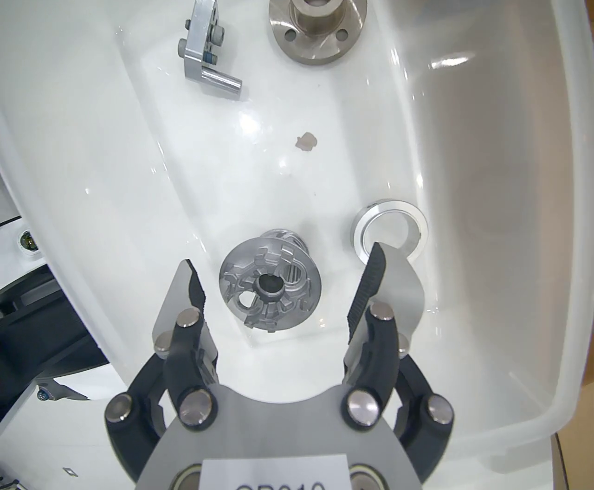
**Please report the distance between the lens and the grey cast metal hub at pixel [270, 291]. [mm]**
Looks like 131mm.

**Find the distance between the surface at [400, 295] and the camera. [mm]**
85mm from the camera.

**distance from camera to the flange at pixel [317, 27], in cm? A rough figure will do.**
Its depth is about 12cm.

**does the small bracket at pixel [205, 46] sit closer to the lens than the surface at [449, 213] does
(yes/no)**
Yes.

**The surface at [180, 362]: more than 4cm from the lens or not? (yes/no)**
Yes.

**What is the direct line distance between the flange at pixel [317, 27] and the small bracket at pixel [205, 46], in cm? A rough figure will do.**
I'd say 7cm.

